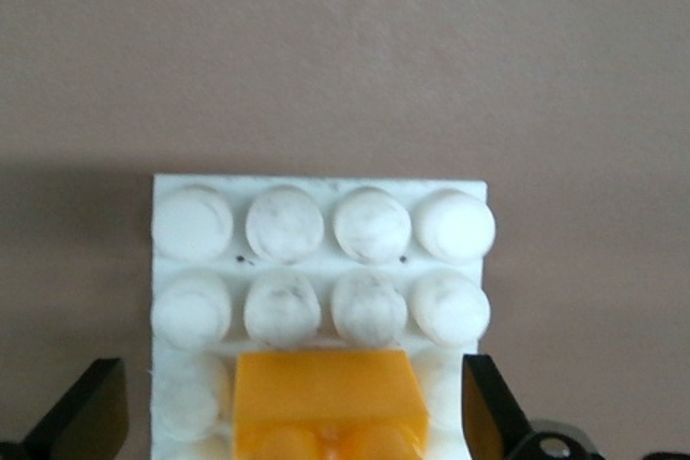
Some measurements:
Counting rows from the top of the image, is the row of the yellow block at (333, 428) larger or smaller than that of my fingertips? larger
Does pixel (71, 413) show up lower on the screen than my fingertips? yes
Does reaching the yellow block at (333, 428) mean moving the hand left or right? right
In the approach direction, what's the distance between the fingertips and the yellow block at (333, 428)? 0.2 inches
